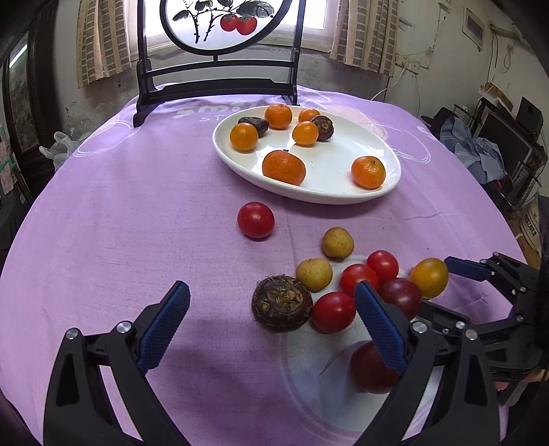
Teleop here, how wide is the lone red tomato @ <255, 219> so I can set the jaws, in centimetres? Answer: about 3 cm
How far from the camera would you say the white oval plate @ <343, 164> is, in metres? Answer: about 0.27 m
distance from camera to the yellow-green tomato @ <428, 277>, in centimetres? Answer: about 14 cm
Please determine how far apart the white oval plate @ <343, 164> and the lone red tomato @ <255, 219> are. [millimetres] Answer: about 166 mm
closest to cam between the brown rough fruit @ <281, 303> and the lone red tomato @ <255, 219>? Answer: the brown rough fruit
